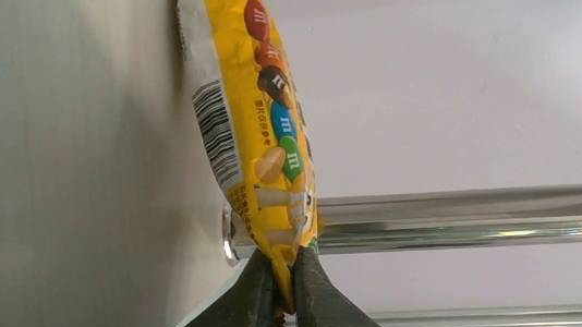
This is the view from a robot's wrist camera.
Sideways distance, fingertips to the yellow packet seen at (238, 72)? left by 1.3 cm
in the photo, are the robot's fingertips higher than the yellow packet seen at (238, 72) no
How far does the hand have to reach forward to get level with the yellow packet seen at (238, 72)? 2.7 cm
